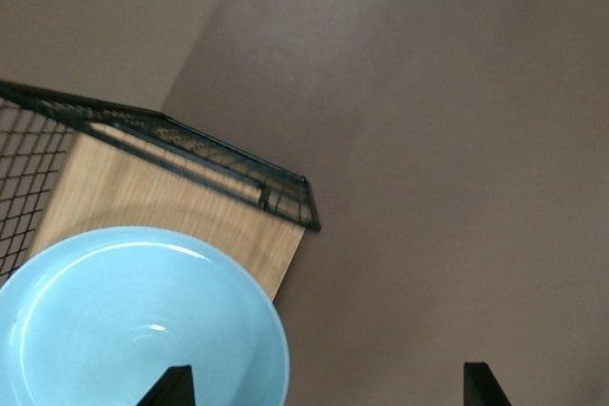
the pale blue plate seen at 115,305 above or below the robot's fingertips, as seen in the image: Above.
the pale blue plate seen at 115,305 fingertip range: 189 millimetres.
